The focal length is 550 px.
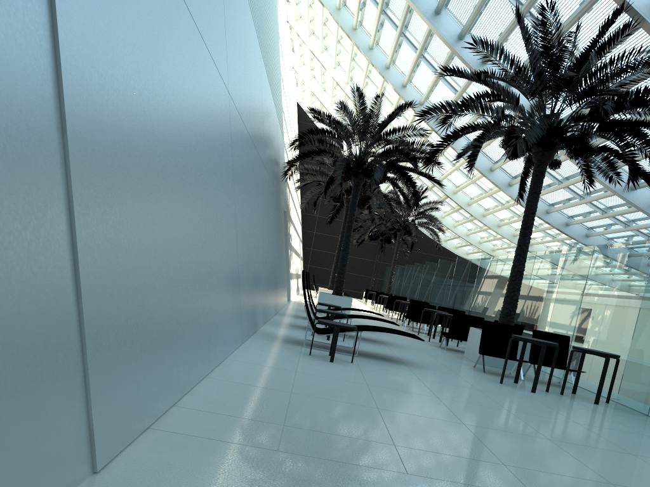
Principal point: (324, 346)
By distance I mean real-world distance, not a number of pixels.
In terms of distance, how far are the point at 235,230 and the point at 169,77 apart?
3.19 metres

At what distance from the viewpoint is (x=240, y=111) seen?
8291 millimetres

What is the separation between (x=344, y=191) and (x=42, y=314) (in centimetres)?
2028

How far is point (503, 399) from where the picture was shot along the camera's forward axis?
7097 millimetres

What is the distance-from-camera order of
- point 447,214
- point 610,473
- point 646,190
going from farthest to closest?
point 447,214, point 646,190, point 610,473

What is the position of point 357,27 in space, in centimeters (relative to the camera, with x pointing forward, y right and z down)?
(2131, 123, -1229)

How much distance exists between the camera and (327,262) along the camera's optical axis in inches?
1619

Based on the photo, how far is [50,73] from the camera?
7.60ft

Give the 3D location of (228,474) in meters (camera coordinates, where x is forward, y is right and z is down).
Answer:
(2.90, -0.50, 0.67)

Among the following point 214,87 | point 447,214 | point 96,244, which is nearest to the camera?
point 96,244

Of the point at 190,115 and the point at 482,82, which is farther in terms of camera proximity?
the point at 482,82

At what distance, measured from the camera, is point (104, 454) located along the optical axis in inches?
106

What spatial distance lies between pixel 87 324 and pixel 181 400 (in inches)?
66.2

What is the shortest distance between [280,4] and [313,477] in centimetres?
2320

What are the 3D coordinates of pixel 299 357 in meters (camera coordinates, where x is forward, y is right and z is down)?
(7.38, -0.33, 0.15)

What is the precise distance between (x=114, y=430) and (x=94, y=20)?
2.06m

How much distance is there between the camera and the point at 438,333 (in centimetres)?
1733

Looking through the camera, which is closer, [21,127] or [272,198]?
[21,127]

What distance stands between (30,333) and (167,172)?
229cm

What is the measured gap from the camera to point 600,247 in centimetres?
1032

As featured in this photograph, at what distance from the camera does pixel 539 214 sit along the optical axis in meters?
22.4

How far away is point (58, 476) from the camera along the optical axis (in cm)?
226

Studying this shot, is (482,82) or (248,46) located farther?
(482,82)
